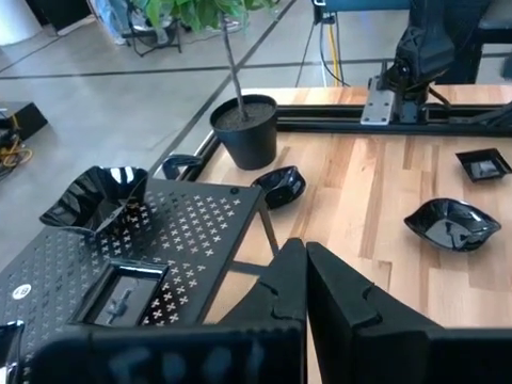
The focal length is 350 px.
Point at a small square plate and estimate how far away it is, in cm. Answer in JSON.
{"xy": [485, 165], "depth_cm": 51.4}
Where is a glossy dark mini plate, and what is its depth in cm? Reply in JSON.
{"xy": [448, 222], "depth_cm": 44.5}
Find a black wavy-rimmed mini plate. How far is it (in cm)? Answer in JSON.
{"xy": [282, 182], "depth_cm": 54.6}
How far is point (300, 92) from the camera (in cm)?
80.1
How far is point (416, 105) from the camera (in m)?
0.596
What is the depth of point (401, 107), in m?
0.609
